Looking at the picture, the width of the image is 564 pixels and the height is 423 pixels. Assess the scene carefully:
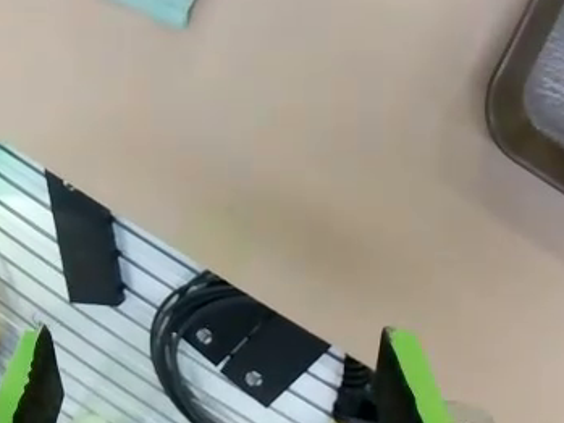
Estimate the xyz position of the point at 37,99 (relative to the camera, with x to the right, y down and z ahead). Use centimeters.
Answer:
(-16.2, -7.5, 36.4)

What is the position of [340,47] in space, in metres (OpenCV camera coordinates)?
(0.033, -0.089, 0.312)

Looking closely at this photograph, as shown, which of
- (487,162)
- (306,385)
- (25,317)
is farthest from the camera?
(25,317)

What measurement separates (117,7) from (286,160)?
0.459 feet

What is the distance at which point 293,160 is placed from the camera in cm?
33.8

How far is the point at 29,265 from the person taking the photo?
0.581 metres

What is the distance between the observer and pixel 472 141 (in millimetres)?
311

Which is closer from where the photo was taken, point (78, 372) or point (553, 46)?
point (553, 46)

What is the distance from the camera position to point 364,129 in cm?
32.3

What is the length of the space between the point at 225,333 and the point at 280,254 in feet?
0.674

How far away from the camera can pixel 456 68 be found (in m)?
0.301

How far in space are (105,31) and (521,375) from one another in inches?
13.32

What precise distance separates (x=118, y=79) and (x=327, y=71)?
0.425ft

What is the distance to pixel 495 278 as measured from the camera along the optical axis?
330 millimetres

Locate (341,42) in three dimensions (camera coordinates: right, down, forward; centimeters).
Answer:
(3.4, -9.2, 31.2)

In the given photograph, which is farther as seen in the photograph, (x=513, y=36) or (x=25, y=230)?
(x=25, y=230)

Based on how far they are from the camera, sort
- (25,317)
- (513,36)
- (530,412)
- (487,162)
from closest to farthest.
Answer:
1. (513,36)
2. (487,162)
3. (530,412)
4. (25,317)

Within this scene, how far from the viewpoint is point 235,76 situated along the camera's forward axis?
33.0 centimetres

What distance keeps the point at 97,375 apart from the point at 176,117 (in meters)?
0.377

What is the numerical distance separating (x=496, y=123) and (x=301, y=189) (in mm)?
120

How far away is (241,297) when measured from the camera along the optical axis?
52.2cm

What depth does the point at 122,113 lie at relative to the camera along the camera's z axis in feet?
1.158

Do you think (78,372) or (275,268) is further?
(78,372)
